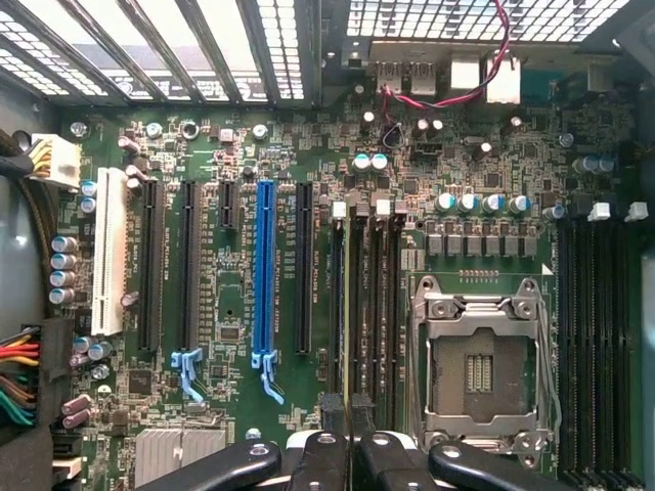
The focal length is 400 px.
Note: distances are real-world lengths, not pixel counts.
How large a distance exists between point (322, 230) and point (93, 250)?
0.125 m

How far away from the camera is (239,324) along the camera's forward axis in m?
0.218

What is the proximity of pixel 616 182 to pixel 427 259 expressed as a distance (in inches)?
4.57

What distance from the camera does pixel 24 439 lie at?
174 mm

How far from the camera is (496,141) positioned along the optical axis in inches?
8.82

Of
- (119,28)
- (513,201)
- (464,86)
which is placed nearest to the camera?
(119,28)

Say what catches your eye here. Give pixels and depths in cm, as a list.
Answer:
- CPU socket (480, 358): 21.6 cm
- motherboard (236, 153): 22.2 cm

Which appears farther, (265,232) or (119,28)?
(265,232)

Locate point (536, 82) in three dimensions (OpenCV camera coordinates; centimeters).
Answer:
(11.4, -9.2, 21.7)

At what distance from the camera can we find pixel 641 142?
0.220m

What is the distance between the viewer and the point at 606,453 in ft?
0.701

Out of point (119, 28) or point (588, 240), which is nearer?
point (119, 28)

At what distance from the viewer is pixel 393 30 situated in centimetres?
18.1

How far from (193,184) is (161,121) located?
1.77 inches

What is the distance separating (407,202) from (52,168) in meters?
0.182

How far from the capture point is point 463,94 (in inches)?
7.97

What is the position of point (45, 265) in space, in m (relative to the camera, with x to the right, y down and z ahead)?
(-0.151, 0.008, 0.214)

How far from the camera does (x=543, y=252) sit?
0.221 metres
